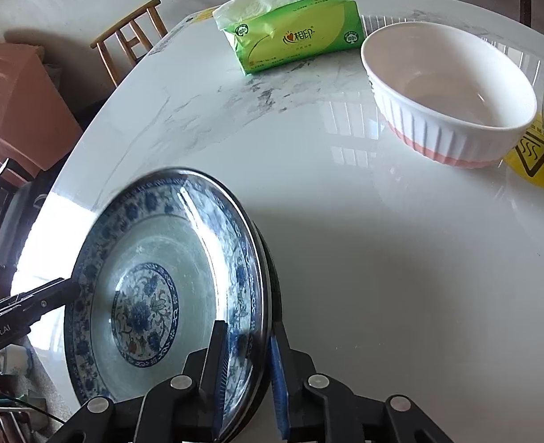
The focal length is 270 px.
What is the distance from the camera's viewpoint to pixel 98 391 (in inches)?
5.59

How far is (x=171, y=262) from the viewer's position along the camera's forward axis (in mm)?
159

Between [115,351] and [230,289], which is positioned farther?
[115,351]

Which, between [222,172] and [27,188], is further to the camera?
[27,188]

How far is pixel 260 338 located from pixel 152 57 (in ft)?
1.777

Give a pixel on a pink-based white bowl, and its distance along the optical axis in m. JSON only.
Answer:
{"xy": [450, 95], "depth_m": 0.162}

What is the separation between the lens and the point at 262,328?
0.104 meters

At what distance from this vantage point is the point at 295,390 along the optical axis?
67 mm

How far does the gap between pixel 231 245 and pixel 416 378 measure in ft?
0.398

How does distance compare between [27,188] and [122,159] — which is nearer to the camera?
[122,159]

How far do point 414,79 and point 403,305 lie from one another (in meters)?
0.157

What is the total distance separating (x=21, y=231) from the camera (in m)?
0.900

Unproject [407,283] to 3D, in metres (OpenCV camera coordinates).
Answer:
(0.076, 0.032, 0.136)

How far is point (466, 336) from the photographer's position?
0.365ft

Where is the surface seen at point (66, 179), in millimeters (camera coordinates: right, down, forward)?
(-320, -79, 342)

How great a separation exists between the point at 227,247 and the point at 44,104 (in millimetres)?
2052

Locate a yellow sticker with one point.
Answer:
(534, 157)

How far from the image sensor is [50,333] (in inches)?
8.57

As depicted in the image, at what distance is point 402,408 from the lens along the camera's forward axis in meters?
0.058
